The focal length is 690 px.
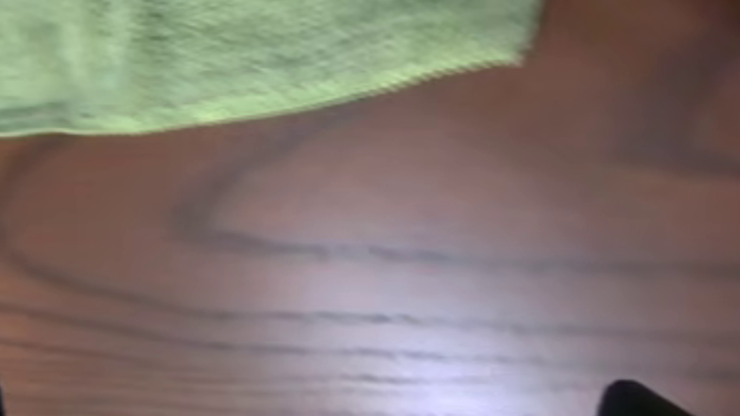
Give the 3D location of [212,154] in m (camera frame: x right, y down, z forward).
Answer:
(-0.051, -0.017, 0.217)

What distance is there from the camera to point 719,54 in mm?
167

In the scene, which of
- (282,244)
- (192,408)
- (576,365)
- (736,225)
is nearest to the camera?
(736,225)

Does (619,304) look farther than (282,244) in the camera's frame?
No

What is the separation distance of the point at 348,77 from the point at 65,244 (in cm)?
12.8

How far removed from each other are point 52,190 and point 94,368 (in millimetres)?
68

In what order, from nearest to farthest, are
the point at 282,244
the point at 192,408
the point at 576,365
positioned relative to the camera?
the point at 576,365, the point at 282,244, the point at 192,408

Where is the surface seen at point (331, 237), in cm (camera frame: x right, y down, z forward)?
(-1.2, 0.9, 20.9)

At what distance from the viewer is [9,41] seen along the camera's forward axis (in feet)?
0.744

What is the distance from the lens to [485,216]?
0.635ft

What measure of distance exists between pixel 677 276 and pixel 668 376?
2.7cm

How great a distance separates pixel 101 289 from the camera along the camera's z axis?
9.57 inches

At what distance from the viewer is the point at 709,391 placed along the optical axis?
0.609 feet

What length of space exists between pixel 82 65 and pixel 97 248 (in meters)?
0.066

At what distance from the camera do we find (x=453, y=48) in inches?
7.18

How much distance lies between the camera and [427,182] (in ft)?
0.645

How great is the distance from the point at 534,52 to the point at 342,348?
104mm

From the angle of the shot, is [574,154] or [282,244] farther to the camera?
[282,244]

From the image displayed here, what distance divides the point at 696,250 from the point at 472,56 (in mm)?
73

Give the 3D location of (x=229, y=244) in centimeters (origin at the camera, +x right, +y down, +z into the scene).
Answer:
(-4.6, 1.2, 22.2)

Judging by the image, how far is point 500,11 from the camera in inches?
6.98

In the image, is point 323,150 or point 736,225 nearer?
point 736,225

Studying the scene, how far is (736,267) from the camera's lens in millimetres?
177
